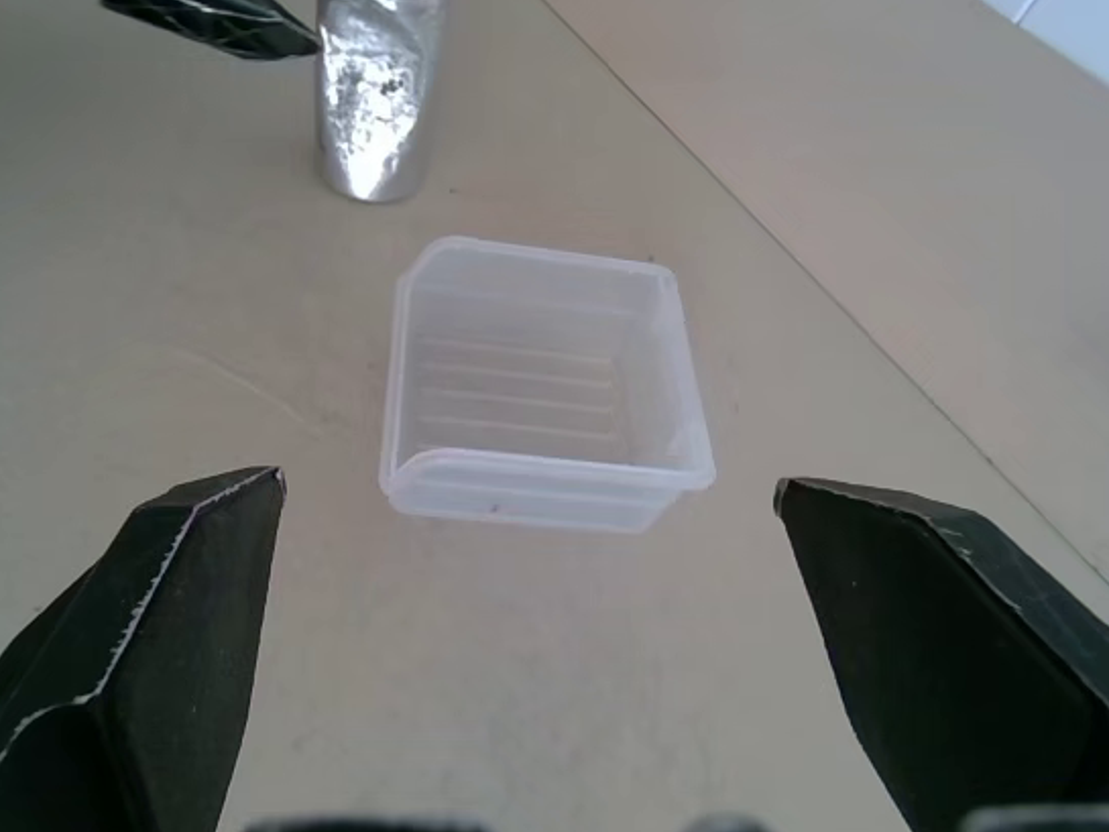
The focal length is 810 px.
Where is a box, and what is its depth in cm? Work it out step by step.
Pixel: (540, 389)
Opposite edges: (389, 370), (701, 403)
Apparent span = sqrt((701 - 389)**2 + (403 - 370)**2) = 314 px
True span ~ 11.6 cm
Depth = focal length * true span / apparent span = 810 * 11.6 / 314 = 29.9 cm
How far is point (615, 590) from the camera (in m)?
0.274
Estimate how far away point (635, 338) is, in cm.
33.9
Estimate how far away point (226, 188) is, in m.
0.354
